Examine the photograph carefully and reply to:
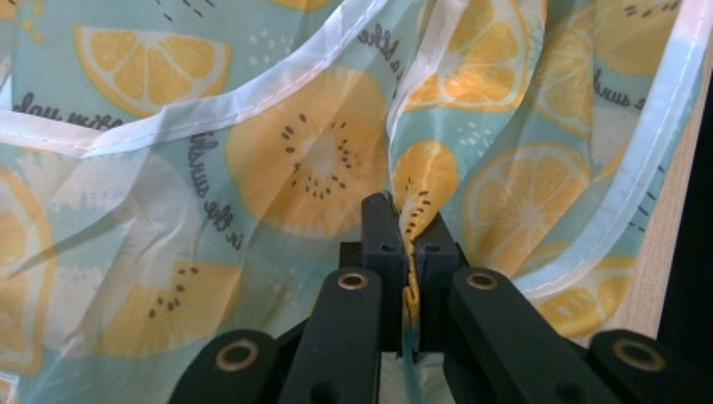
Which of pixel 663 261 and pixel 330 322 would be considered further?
pixel 663 261

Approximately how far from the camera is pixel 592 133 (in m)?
0.119

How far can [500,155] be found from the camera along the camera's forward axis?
0.372 feet

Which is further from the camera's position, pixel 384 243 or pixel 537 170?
pixel 537 170

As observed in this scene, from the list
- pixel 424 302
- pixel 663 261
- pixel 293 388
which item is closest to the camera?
pixel 293 388

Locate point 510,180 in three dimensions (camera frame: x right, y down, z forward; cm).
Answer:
(4.8, -0.7, 11.3)

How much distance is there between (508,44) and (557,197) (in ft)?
0.156

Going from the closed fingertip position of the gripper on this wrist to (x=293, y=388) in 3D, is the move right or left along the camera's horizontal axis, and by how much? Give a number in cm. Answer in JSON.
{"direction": "left", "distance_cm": 1.8}

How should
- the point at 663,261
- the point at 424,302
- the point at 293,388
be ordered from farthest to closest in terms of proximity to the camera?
1. the point at 663,261
2. the point at 424,302
3. the point at 293,388

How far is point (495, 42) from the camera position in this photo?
10.0 cm

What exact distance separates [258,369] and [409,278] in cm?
3.7

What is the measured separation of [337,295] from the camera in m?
0.066

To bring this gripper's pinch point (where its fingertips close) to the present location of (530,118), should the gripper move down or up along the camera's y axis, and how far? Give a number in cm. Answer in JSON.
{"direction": "up", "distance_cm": 3.5}

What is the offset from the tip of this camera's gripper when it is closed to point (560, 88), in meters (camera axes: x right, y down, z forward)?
(0.059, -0.045, 0.008)

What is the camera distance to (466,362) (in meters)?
0.068

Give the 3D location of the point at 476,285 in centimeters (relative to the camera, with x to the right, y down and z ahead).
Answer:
(2.3, 1.6, 6.9)

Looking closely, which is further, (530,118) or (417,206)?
(530,118)

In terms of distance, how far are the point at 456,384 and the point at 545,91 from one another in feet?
0.323

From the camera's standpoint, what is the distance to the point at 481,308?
63 millimetres

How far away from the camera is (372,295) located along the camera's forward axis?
0.066m

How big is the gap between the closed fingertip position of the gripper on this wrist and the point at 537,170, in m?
0.050

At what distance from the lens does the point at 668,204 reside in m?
0.112

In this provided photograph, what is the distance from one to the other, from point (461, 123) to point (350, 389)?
0.070 m

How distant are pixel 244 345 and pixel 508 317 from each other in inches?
1.71

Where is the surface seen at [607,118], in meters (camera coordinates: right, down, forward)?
(0.085, -0.028, 0.122)

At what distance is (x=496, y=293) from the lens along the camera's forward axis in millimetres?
66
